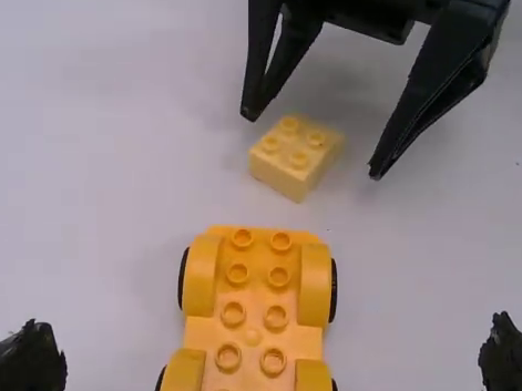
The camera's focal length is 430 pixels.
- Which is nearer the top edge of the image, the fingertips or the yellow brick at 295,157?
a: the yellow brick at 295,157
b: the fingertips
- a
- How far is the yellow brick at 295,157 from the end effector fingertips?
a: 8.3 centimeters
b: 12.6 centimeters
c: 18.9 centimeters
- b
